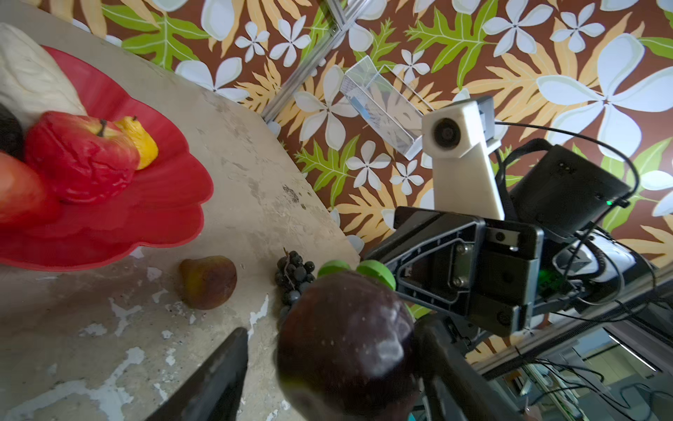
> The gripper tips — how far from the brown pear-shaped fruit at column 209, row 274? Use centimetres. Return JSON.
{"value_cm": 19.5}
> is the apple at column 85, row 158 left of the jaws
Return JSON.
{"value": true}
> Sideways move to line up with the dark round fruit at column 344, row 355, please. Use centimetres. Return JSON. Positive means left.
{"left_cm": -0.4}
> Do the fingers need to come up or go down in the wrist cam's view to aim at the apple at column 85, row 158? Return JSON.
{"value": "up"}
